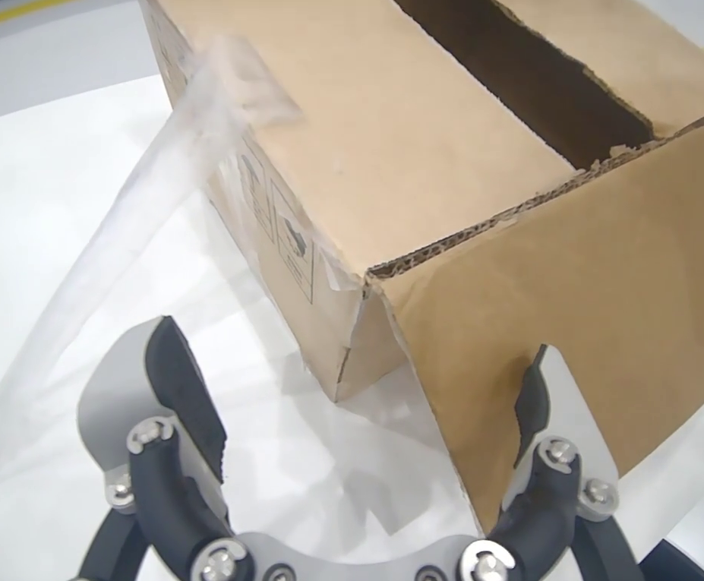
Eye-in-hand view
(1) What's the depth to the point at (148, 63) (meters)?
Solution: 1.35
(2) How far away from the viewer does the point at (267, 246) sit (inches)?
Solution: 8
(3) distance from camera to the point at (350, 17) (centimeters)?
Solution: 19
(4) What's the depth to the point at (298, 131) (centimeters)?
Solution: 14
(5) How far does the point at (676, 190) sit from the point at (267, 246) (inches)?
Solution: 8
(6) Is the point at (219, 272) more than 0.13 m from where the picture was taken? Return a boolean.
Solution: true
